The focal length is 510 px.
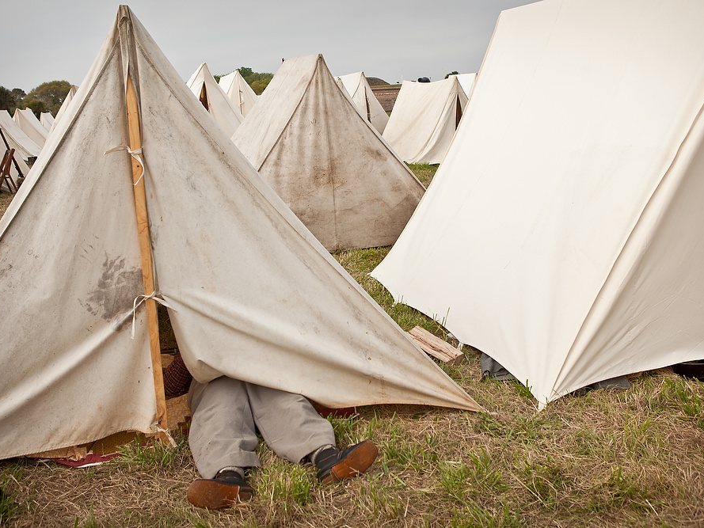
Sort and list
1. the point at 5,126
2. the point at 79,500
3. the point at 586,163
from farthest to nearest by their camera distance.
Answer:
the point at 5,126, the point at 586,163, the point at 79,500

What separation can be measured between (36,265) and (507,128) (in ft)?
9.45

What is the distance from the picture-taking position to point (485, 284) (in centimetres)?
322

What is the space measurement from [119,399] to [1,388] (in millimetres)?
437

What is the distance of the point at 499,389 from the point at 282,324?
1.24 metres

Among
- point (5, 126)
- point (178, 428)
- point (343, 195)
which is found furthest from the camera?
point (5, 126)

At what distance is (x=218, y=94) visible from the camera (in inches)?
437

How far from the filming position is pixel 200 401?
2.33m

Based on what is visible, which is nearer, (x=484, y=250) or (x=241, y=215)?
(x=241, y=215)

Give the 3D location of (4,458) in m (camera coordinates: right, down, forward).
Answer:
(-1.43, 0.80, 2.15)

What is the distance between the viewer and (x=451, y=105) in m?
11.6

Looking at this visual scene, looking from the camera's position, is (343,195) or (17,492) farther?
(343,195)

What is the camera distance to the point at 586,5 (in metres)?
3.19

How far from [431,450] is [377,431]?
0.93 ft

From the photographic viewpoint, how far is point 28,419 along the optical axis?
2.15m

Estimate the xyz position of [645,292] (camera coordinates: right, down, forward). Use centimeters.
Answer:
(149, 15, 259)

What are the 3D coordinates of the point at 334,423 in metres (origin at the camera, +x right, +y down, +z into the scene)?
(-0.08, 0.75, 2.43)

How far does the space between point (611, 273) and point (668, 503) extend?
1.07 metres

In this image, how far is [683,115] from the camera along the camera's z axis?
248cm

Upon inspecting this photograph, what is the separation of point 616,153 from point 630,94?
35cm

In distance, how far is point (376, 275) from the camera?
429 cm

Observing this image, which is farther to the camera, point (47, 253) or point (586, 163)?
point (586, 163)

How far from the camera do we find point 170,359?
316cm
